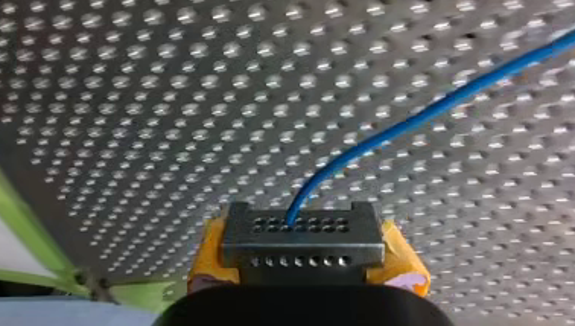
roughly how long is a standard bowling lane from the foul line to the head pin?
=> it's about 60 feet, or a bit over 18 metres.
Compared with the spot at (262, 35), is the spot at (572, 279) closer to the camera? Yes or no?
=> no
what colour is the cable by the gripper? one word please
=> blue
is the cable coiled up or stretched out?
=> stretched out, with a bend
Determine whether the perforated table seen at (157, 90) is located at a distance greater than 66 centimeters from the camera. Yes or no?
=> no
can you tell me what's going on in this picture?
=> a gripper with metal fingertips and orange sides is at the end of a blue cable, over a grey metal surface full of small holes.
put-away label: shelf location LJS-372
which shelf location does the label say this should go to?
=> shelf location LJS-372
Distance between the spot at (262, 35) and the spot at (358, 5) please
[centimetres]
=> 5.3 centimeters
